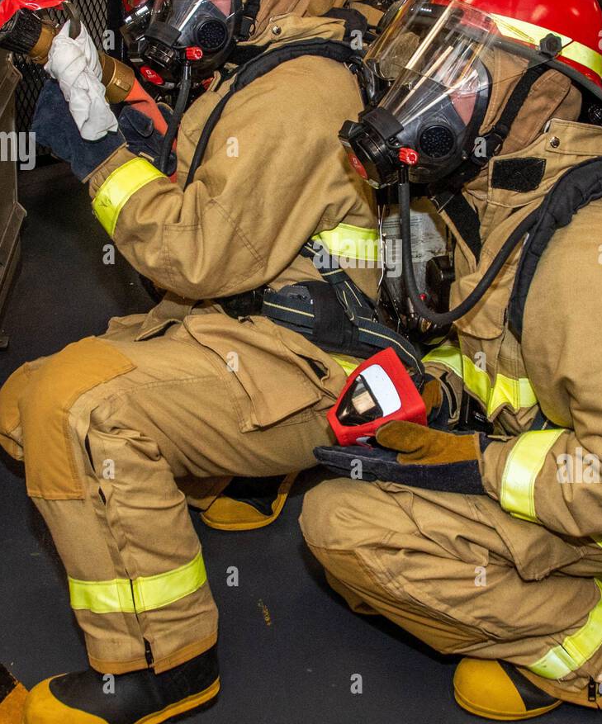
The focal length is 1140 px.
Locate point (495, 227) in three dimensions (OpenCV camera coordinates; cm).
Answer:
(47, -33, 273)

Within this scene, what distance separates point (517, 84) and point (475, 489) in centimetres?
96

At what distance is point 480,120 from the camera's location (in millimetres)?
2621

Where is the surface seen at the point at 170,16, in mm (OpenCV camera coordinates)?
(-351, -931, 3041)

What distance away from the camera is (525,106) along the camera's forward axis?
8.73 feet

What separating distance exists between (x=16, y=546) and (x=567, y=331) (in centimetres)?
185

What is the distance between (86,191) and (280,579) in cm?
313

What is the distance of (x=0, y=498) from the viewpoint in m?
3.68

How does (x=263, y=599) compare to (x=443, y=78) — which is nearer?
(x=443, y=78)

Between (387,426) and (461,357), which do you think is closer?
(387,426)

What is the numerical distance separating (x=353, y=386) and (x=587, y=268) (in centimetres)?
63

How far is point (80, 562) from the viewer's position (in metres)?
2.76

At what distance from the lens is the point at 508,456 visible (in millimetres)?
2630

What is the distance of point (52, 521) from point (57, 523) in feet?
0.09

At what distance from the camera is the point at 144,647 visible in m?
2.81

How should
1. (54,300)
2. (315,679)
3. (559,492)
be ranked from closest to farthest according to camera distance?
(559,492), (315,679), (54,300)

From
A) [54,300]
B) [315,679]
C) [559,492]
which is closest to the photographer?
[559,492]

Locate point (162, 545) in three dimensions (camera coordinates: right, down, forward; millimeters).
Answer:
(-329, 435, 2771)

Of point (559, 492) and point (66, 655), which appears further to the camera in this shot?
point (66, 655)

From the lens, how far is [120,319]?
11.4ft

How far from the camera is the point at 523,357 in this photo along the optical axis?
8.61 feet

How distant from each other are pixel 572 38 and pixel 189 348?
122 cm

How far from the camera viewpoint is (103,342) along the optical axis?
2986 millimetres
